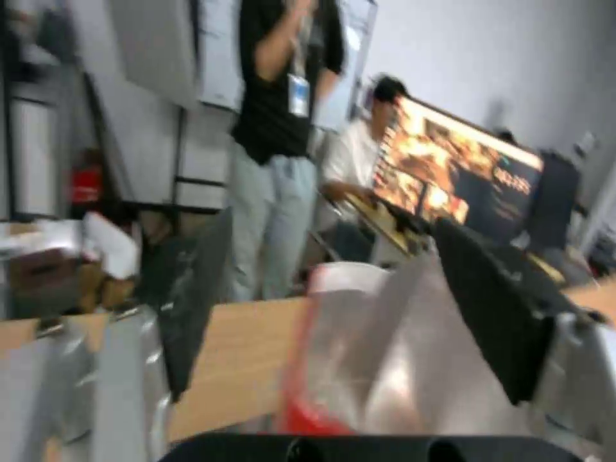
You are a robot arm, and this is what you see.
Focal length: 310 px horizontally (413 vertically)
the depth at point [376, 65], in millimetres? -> 3069 millimetres.
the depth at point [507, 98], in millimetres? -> 3817 millimetres.
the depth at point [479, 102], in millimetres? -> 3690 millimetres.
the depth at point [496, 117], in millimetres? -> 3867 millimetres.
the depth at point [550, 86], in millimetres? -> 4006 millimetres.
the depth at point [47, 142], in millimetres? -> 1359 millimetres.
